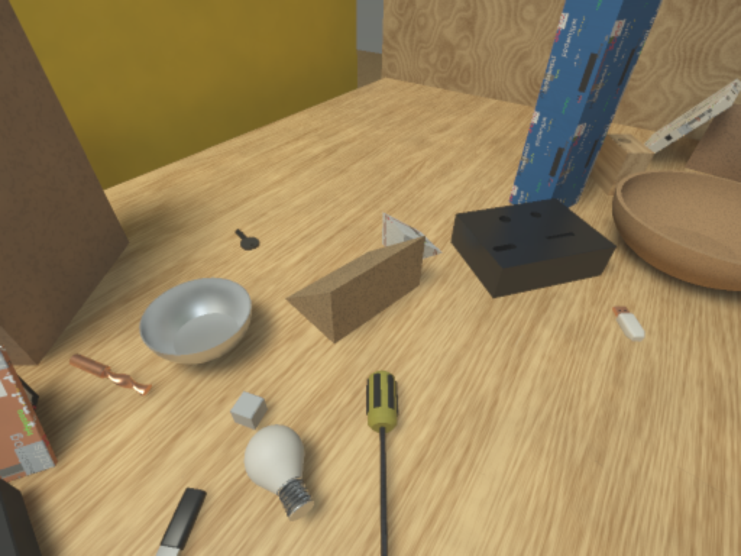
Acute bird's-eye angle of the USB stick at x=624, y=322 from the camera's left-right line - 88°
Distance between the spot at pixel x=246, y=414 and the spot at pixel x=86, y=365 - 149 millimetres
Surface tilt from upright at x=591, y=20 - 0°
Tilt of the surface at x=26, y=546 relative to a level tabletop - 90°
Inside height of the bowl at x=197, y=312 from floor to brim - 29 millimetres
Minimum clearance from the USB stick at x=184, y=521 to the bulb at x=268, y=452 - 29 millimetres
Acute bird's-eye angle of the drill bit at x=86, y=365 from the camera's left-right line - 22°
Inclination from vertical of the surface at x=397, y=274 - 0°
